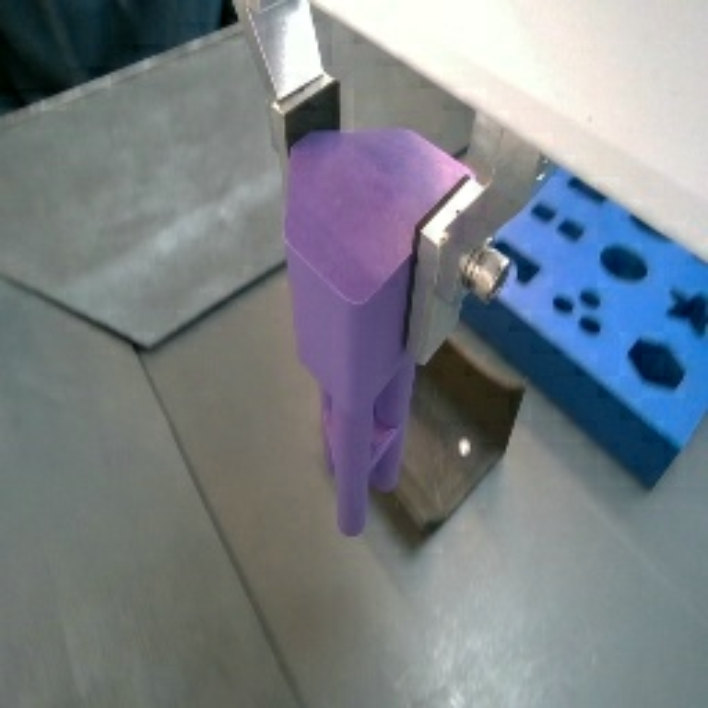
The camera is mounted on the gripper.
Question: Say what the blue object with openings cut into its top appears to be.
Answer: It looks like a board or block with differently shaped holes for pieces to fit into.

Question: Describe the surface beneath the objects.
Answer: It is a smooth, grey, metallic-looking surface with visible seams.

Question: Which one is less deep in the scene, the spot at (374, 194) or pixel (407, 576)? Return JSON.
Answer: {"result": "spot at (374, 194)"}

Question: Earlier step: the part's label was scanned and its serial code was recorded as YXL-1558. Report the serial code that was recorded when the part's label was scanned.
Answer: The recorded serial code was YXL-1558.

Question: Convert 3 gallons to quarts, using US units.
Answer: 12 quarts

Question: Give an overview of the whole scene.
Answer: A metal gripper holds a purple piece with rounded prongs pointing downward over a grey work surface. A blue block with cutouts of various shapes sits to the right, and a curved dark metallic piece is behind the purple one. A pale panel covers the upper right corner.

